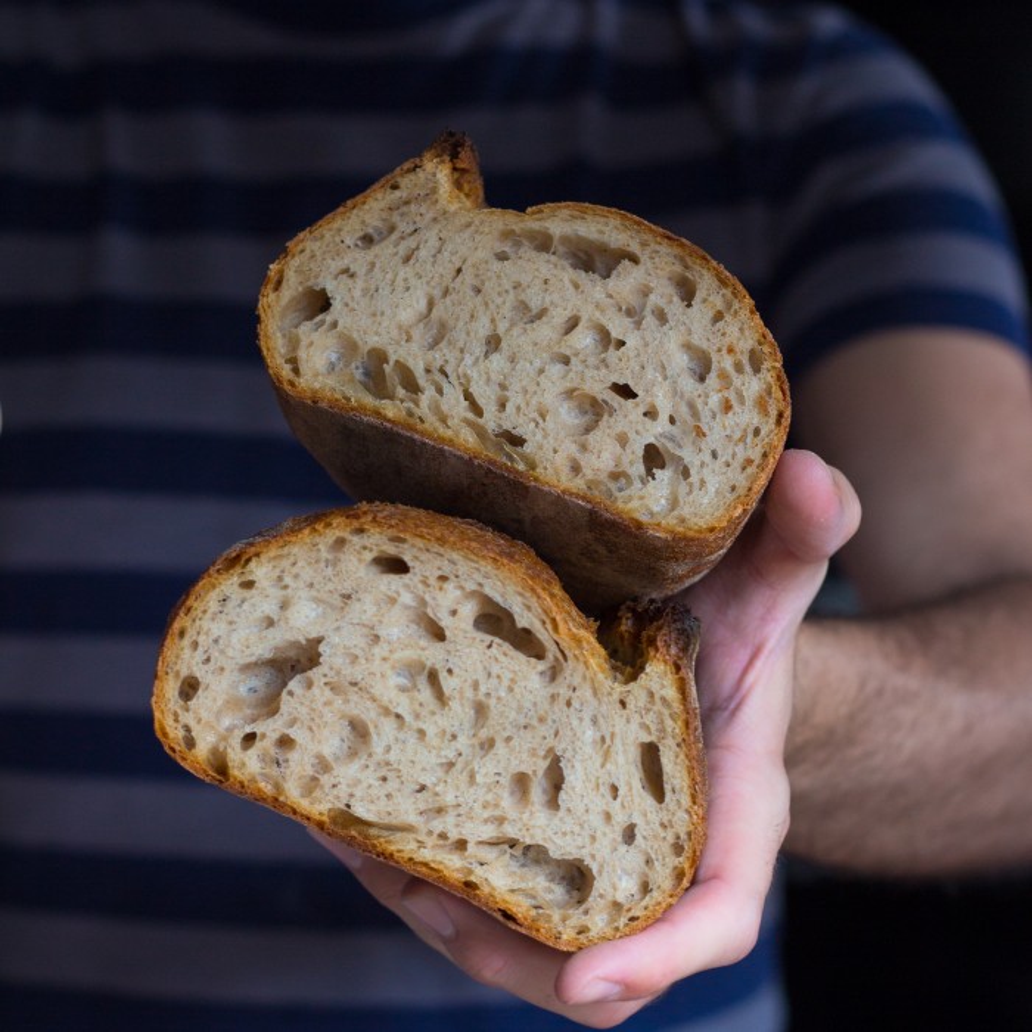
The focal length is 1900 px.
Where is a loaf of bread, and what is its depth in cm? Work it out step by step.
Position in the image: (445, 717)
Opposite edges: (185, 597), (702, 827)
Span in pixels = sqrt((702 - 185)^2 + (827 - 597)^2) = 566 px
Real span ≈ 14.5 cm
Distance = focal length * real span / span in pixels = 1900 * 14.5 / 566 = 48.7 cm
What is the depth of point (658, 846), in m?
0.48
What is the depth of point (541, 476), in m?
0.48
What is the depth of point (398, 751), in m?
0.49
